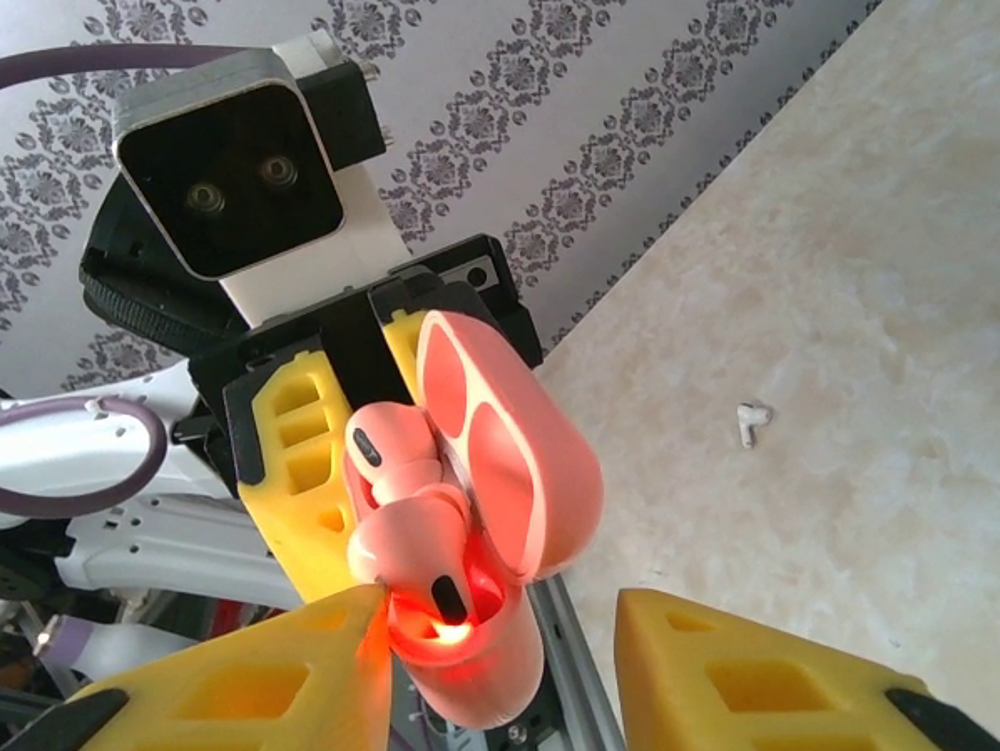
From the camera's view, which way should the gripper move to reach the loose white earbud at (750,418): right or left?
right
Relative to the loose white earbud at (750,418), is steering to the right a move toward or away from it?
toward
